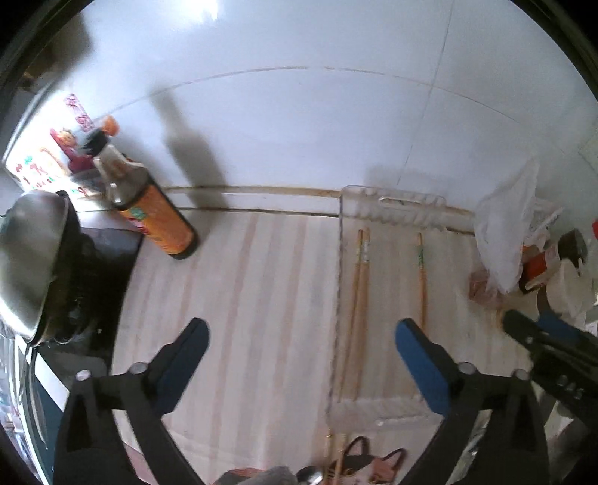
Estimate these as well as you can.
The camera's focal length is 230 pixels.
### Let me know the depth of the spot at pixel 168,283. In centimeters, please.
Approx. 29.6 centimetres.

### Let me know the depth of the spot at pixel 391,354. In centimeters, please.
Approx. 24.3 centimetres.

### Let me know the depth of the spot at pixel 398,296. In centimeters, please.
Approx. 27.4 centimetres.

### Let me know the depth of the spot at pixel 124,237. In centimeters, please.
Approx. 33.5 centimetres.

